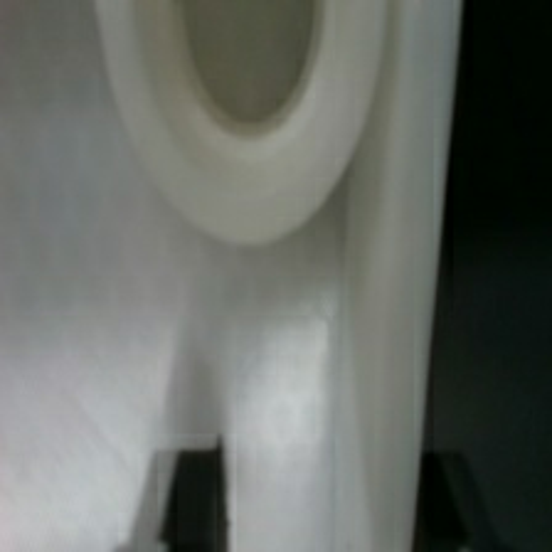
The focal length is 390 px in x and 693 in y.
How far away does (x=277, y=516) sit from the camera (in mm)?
99

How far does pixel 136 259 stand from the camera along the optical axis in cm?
8.4

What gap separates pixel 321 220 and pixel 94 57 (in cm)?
4.9

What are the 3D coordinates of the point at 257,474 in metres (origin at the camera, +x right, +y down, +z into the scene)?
(-0.006, 0.028, 0.096)

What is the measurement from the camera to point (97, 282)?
0.084 m

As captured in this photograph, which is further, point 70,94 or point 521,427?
point 521,427

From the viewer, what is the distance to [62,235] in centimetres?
8.2

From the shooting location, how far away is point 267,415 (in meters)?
0.093

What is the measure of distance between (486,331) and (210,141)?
6.8 centimetres

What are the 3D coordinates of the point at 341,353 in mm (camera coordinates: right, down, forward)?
(14, 11, 90)

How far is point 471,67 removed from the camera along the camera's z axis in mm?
81

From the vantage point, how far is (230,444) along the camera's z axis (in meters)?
0.094

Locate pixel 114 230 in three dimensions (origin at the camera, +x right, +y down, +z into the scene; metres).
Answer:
(-0.035, -0.005, 0.082)

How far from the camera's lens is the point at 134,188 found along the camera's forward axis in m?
0.081

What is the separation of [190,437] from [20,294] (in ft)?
0.133

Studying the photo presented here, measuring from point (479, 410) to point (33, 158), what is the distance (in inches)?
4.16

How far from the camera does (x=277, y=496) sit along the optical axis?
0.098 meters

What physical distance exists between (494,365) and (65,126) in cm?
10.0

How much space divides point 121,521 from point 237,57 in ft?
0.225
